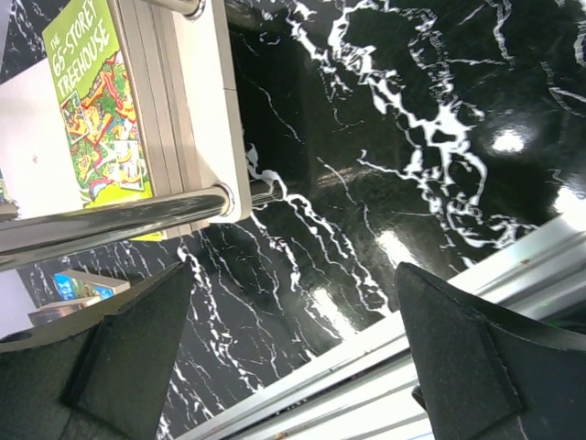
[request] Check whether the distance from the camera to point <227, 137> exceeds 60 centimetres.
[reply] nope
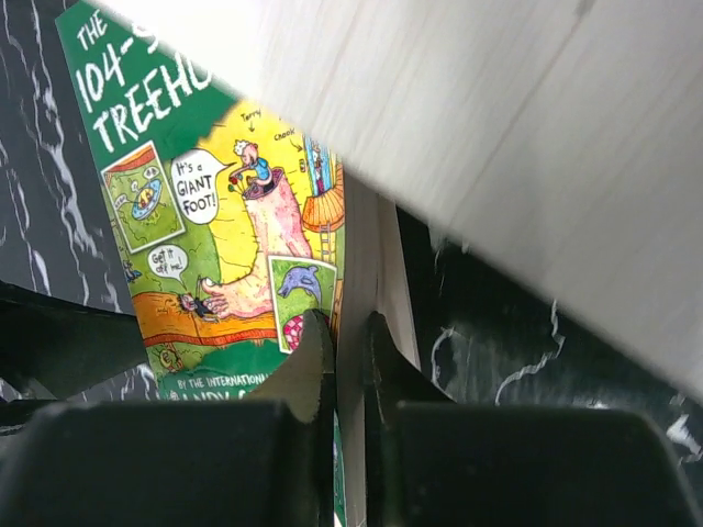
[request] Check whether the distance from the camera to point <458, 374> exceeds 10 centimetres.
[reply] yep
